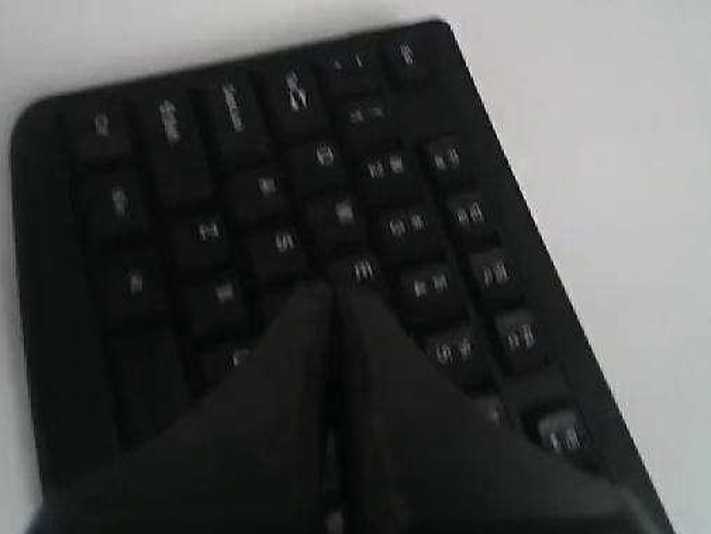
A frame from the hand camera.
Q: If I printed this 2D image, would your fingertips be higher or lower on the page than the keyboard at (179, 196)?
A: Lower
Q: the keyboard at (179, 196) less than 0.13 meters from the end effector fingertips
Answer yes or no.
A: Yes
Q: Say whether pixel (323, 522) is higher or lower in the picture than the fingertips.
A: Lower
